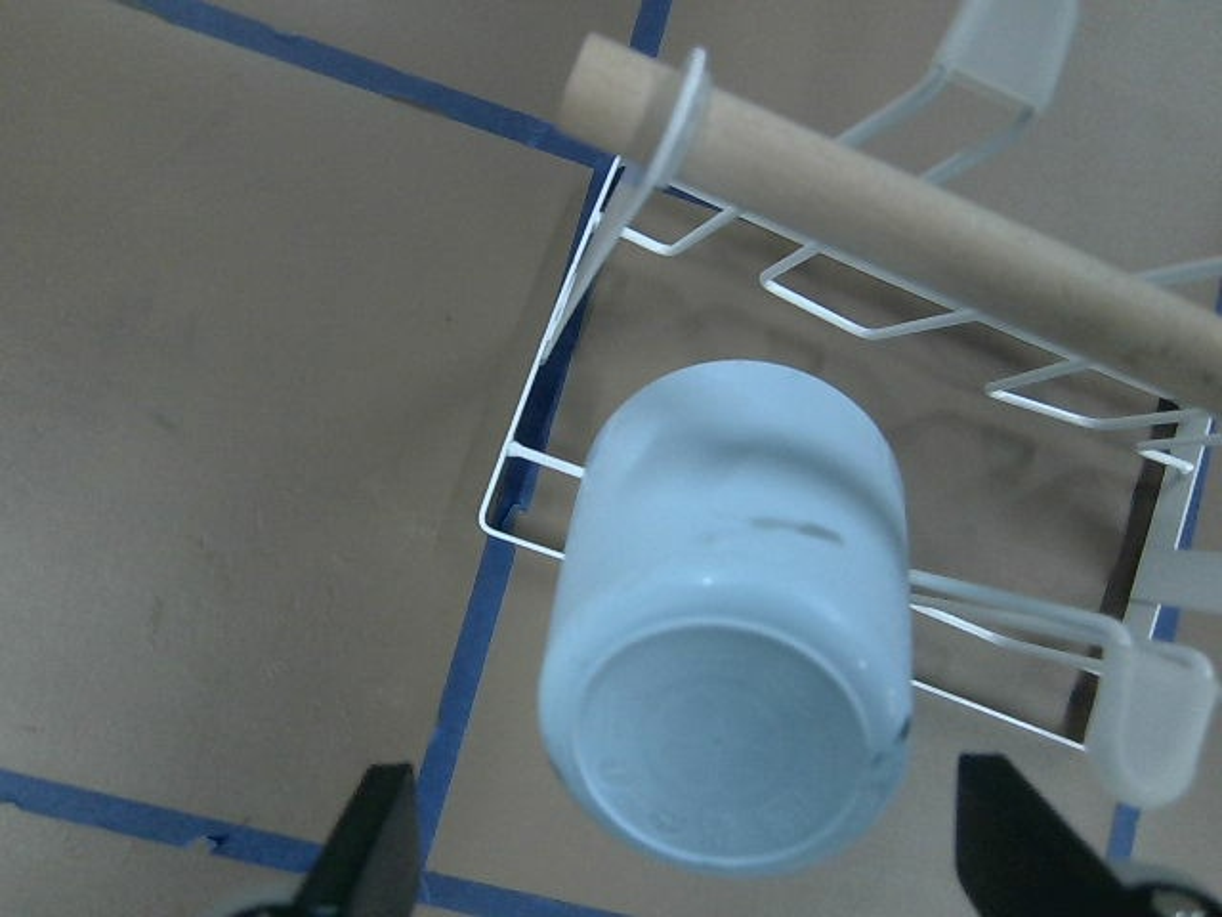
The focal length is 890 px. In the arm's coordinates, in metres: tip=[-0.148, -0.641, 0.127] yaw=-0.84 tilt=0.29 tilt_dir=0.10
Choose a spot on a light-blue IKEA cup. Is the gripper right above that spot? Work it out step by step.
Light-blue IKEA cup: at (736, 633)
Going straight down, the gripper lands at: (680, 778)
Offset right in the picture ~ 0.001 m
Offset up in the picture ~ 0.029 m
Picture right, in the arm's axes = (cos(yaw), sin(yaw)) = (cos(-0.84), sin(-0.84)) = (0.667, -0.745)
Picture up, in the arm's axes = (-sin(yaw), cos(yaw)) = (0.745, 0.667)
Move = offset right * picture right + offset up * picture up = 0.001 * (0.667, -0.745) + 0.029 * (0.745, 0.667) = (0.022, 0.019) m
Goal = tip + move = (-0.148, -0.641) + (0.022, 0.019) = (-0.126, -0.622) m
Length of the move = sqrt(0.022**2 + 0.019**2) = 0.029 m
Lined up (within 0.02 m)? 0.029 >= 0.02, so no
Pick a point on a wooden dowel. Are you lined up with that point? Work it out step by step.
Wooden dowel: at (919, 191)
Going straight down, the gripper lands at: (680, 778)
Offset right in the picture ~ 0.024 m
Offset up in the picture ~ 0.088 m
Picture right, in the arm's axes = (cos(yaw), sin(yaw)) = (cos(-0.84), sin(-0.84)) = (0.667, -0.745)
Picture up, in the arm's axes = (-sin(yaw), cos(yaw)) = (0.745, 0.667)
Move = offset right * picture right + offset up * picture up = 0.024 * (0.667, -0.745) + 0.088 * (0.745, 0.667) = (0.082, 0.041) m
Goal = tip + move = (-0.148, -0.641) + (0.082, 0.041) = (-0.066, -0.600) m
Length of the move = sqrt(0.082**2 + 0.041**2) = 0.092 m
Lined up (within 0.02 m)? 0.092 >= 0.02, so no
